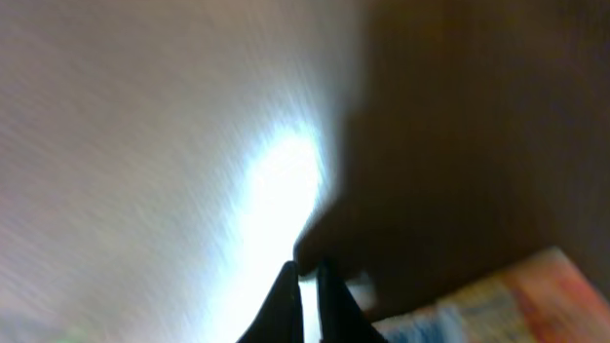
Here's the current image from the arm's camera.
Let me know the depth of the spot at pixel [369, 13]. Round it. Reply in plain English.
From where the picture was taken, the spot at pixel [369, 13] is about 6 centimeters away.
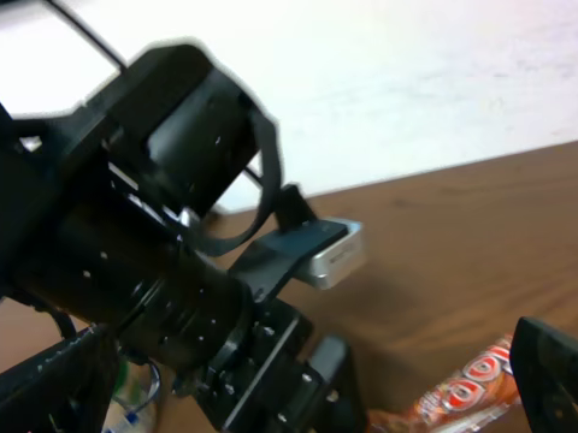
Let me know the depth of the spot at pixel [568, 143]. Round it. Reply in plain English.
From where the picture was taken, the spot at pixel [568, 143] is about 58 centimeters away.
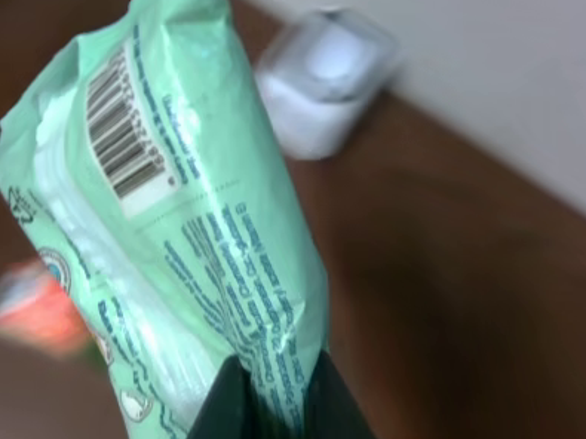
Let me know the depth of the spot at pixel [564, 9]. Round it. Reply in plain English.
From where the picture was taken, the spot at pixel [564, 9] is about 40 centimeters away.
